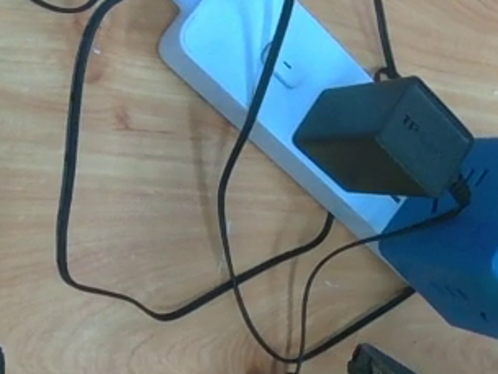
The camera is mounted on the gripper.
If the black plug had been mistakenly moved to exactly where the white power strip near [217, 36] is, which way would it need to go back in the image, left or right?
=> right
For someone standing behind the camera and facing the same way, is the white power strip to their left or right of the black plug?
=> left
